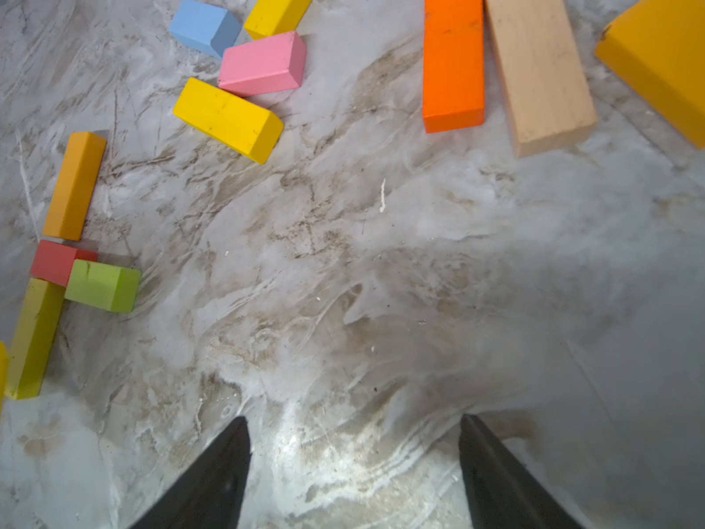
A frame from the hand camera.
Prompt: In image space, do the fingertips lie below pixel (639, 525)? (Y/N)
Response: N

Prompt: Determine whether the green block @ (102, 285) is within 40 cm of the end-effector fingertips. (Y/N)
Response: Y

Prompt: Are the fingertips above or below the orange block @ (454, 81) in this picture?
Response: below

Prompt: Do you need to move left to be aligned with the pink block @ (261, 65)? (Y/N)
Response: Y

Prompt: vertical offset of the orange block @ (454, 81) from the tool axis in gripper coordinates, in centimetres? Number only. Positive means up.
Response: 9.7

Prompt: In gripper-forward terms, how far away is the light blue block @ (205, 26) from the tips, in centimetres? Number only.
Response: 21.2

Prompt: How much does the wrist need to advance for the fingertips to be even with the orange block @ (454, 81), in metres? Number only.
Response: 0.105

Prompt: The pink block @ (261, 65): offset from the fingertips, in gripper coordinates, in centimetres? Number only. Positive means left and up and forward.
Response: 6.4, 10.9, 16.5

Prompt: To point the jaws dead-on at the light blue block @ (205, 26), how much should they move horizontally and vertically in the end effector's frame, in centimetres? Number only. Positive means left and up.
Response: 11.7, 13.7

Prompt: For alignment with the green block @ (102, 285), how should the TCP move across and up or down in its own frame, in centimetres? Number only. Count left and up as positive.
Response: 18.7, -2.3

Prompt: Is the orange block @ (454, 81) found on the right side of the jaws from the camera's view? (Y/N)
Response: Y

